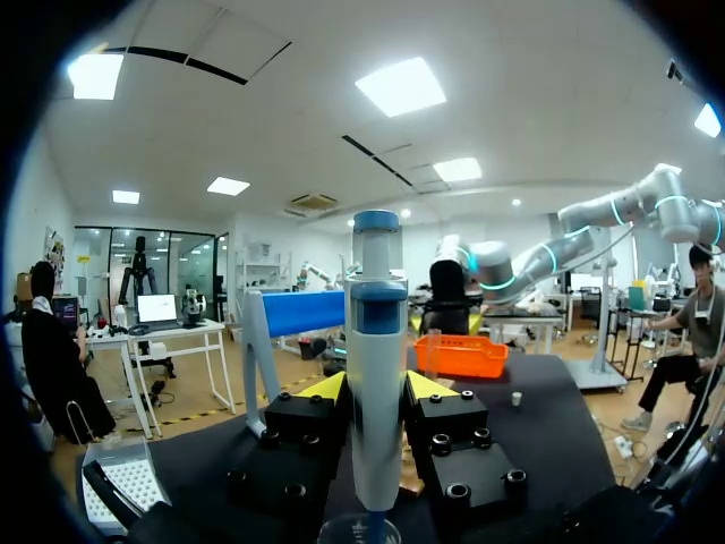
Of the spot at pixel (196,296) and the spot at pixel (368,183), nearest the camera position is the spot at pixel (196,296).
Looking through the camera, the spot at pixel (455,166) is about 2.9 m away.
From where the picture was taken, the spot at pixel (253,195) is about 3.6 m away.
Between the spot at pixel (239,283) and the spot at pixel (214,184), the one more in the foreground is the spot at pixel (214,184).
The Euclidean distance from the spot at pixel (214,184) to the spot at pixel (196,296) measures 2.4 m.
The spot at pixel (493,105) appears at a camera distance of 1.6 m.
